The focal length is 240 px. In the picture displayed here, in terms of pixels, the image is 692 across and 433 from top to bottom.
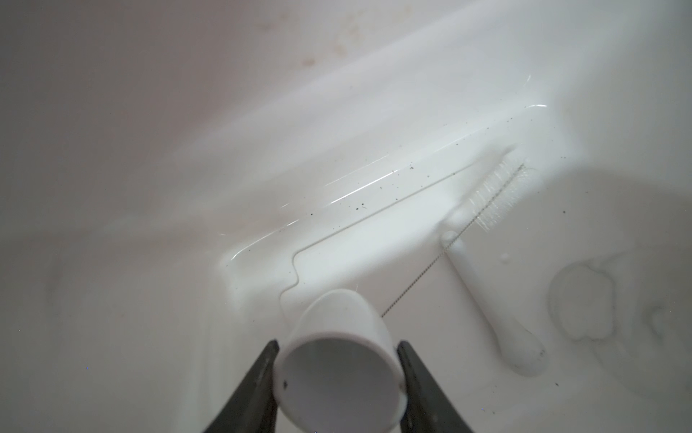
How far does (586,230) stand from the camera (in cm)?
17.7

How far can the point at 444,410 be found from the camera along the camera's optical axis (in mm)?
62

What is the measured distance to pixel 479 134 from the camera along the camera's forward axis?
0.181 metres

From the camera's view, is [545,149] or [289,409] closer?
[289,409]

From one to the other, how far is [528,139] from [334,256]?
166mm

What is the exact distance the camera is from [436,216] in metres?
0.178

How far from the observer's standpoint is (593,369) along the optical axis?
0.170 metres

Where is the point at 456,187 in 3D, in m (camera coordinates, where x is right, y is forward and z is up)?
(0.088, 0.179, 0.020)

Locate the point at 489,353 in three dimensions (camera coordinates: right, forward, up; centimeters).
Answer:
(10.9, 17.2, -9.1)

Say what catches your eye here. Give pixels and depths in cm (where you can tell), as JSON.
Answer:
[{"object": "small white mortar bowl", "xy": [337, 374]}, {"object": "white pestle", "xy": [486, 300], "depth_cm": 17.3}]

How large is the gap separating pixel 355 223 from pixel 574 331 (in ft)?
0.565

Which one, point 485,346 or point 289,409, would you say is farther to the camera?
point 485,346

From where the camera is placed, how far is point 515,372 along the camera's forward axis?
171mm

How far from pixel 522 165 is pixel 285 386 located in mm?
203

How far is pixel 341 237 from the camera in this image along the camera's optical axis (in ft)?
0.590

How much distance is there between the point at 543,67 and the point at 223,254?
27.5 centimetres

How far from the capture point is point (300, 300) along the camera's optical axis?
0.178 meters
